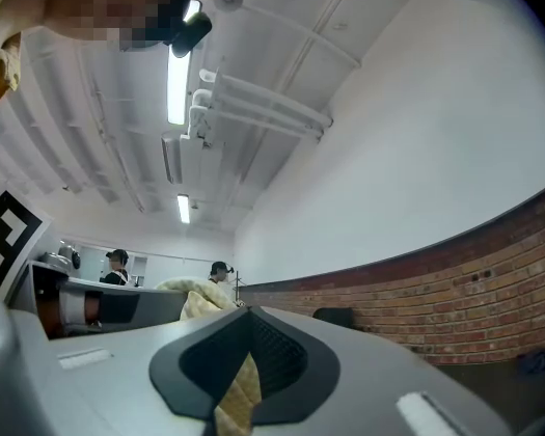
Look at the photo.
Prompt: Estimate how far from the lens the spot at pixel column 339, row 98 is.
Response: 1.40 meters

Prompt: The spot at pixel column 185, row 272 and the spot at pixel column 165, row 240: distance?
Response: 1.11 meters

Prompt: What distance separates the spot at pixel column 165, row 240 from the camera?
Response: 3.80 meters

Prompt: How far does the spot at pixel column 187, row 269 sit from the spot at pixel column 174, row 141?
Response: 3.39 meters

